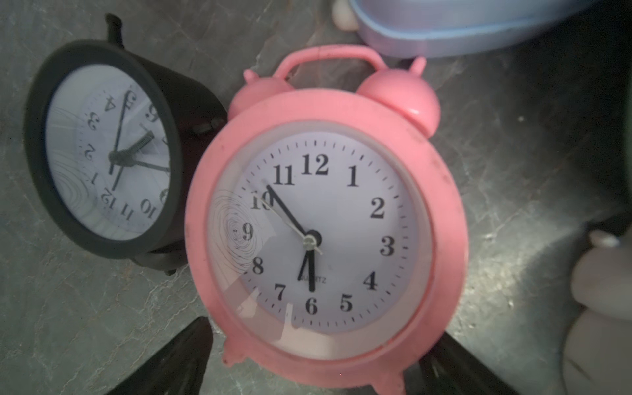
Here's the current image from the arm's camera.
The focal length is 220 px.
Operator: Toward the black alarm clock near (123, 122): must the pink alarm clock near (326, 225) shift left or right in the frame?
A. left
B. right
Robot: A. left
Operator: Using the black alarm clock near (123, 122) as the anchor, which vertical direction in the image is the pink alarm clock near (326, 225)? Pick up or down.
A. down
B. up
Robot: A. down
